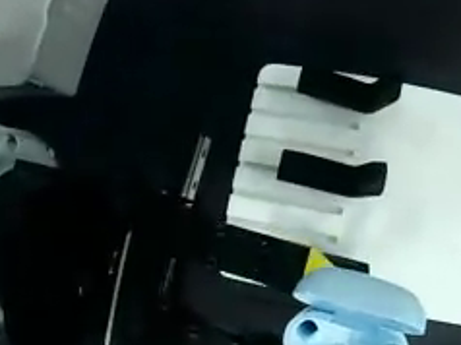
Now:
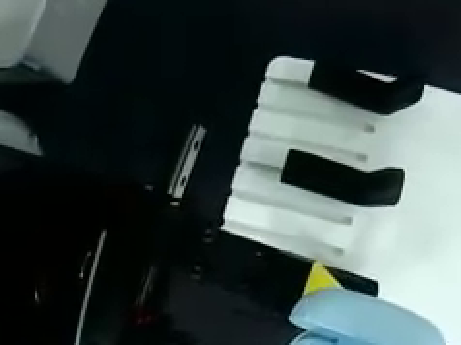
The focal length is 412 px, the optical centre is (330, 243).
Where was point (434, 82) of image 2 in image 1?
[412, 80]
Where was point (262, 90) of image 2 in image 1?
[255, 95]
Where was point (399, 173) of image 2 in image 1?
[383, 166]
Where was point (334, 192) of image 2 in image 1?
[325, 186]
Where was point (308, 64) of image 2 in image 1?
[296, 70]
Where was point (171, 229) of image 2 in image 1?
[187, 227]
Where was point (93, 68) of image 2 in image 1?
[92, 80]
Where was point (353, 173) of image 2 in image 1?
[342, 168]
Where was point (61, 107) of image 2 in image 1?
[61, 118]
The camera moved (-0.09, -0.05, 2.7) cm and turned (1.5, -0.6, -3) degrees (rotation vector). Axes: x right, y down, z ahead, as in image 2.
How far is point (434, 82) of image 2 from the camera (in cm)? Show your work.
Match in image 1: (412, 80)
Lens distortion: too large to triangulate
Estimated depth ≈ 25.5 cm
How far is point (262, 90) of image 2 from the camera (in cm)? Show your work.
Match in image 1: (255, 95)
Lens distortion: too large to triangulate
Estimated depth ≈ 25.8 cm
